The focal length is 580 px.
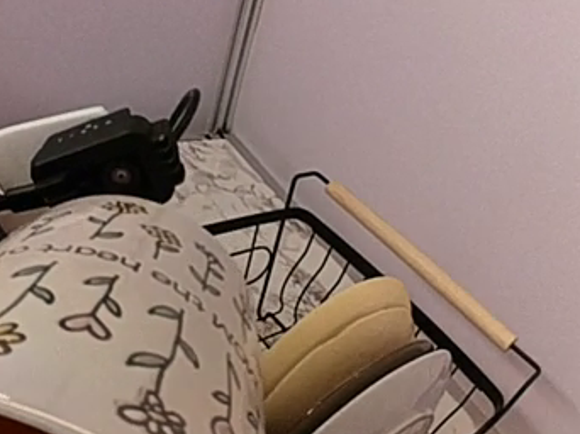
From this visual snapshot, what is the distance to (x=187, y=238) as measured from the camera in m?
0.146

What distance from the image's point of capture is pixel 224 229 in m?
0.576

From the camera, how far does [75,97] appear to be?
3.066ft

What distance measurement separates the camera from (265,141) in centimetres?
102.1

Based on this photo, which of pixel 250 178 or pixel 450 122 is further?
pixel 250 178

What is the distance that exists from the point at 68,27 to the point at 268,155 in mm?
404

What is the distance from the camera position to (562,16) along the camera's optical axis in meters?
0.551

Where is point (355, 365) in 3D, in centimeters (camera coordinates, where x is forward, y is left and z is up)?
(42.6, -5.0, -11.0)

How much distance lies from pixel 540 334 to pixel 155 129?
1.795 feet

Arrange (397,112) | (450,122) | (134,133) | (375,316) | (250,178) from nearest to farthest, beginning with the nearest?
1. (134,133)
2. (375,316)
3. (450,122)
4. (397,112)
5. (250,178)

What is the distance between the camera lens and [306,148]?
3.059 feet

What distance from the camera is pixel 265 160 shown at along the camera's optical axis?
40.40 inches

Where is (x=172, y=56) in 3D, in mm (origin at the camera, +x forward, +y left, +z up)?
(998, 206, 285)

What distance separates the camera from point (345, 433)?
372 millimetres

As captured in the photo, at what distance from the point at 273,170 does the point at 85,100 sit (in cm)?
34.8

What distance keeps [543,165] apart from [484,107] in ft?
0.334

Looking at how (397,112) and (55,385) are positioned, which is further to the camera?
(397,112)

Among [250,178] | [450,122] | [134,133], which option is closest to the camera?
[134,133]

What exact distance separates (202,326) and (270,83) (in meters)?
0.921

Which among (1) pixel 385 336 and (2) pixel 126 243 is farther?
(1) pixel 385 336

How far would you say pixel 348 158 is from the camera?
0.851 m

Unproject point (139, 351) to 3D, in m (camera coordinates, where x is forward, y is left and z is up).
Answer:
(0.085, 0.023, -0.021)

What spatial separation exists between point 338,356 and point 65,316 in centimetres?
35.4
